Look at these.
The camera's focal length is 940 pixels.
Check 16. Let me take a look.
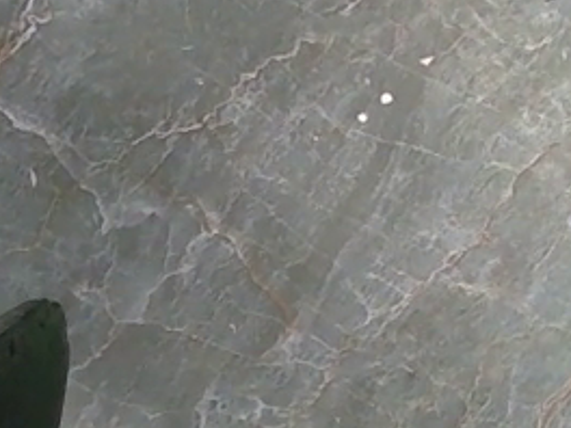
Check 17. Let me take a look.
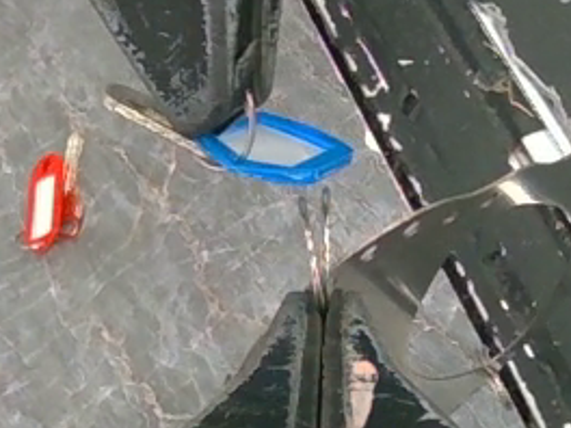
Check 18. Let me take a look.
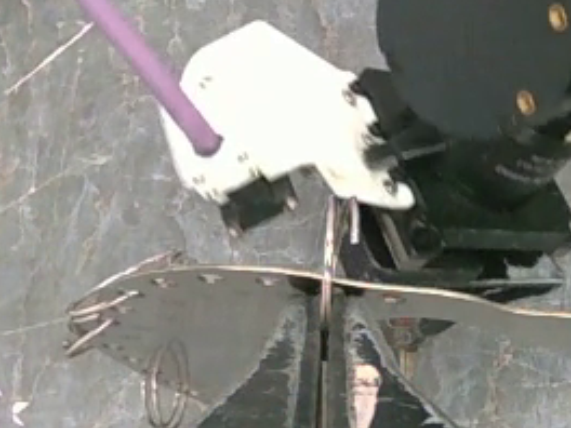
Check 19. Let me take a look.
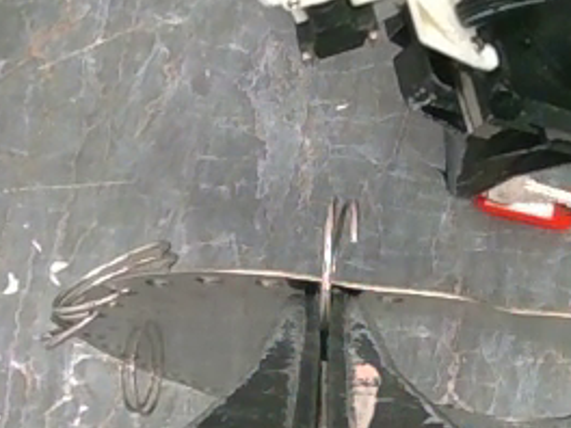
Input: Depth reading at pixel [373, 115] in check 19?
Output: 0.451 metres
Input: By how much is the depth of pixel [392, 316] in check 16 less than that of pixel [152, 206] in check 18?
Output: 0.276 metres
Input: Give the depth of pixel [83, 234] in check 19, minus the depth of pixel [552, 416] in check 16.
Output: 0.206 metres
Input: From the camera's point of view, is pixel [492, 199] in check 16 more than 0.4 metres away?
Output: nope
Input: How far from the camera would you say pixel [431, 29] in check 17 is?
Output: 0.411 metres
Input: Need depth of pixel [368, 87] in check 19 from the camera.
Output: 0.457 metres
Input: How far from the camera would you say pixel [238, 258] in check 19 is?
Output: 0.441 metres
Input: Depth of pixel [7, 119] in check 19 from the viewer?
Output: 0.503 metres
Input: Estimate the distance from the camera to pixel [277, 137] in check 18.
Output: 0.280 metres
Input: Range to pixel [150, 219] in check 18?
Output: 0.515 metres
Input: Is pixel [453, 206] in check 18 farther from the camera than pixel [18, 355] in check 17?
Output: nope
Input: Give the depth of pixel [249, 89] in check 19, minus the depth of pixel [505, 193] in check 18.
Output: 0.166 metres
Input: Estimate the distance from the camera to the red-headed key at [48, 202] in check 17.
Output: 0.431 metres
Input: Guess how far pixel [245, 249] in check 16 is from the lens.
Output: 0.230 metres
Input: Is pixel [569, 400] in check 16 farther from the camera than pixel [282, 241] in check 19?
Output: nope
